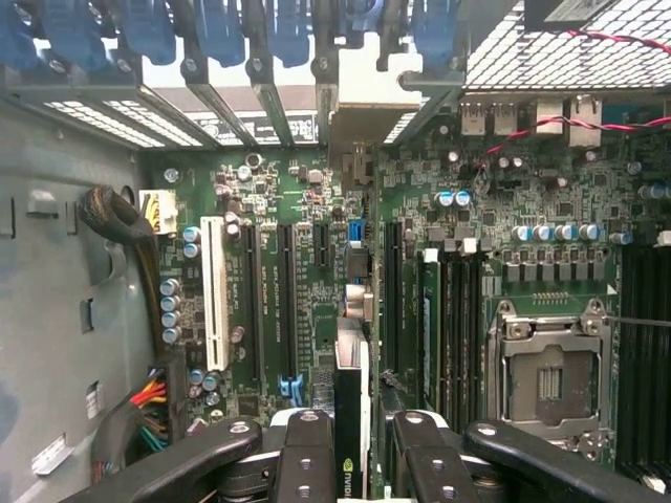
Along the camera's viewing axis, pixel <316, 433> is 101 mm out.
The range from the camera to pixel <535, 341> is 242 mm.
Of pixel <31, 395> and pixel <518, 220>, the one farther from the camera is pixel <518, 220>.
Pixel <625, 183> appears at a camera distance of 243 mm.
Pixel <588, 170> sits 242 mm from the camera.
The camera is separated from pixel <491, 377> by 245 mm.
